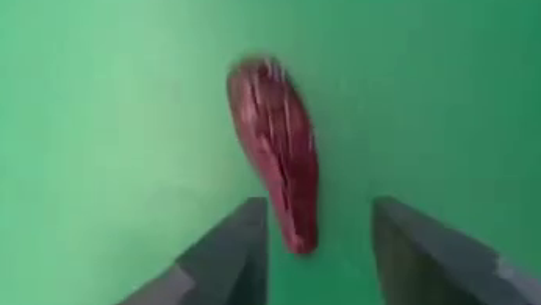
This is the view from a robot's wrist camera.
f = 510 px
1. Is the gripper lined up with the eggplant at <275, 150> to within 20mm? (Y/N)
Y
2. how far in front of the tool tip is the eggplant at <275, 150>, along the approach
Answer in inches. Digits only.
1.7
